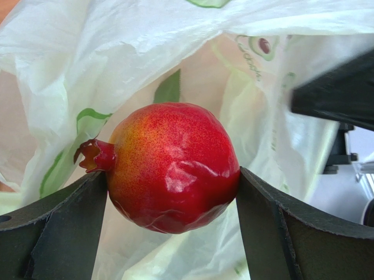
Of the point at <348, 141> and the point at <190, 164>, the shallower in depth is the point at <190, 164>.
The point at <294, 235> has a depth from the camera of 0.077 metres.
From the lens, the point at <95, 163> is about 0.114 metres away.
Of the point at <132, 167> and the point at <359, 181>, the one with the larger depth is the point at <359, 181>.
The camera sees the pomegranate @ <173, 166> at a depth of 0.106 metres.
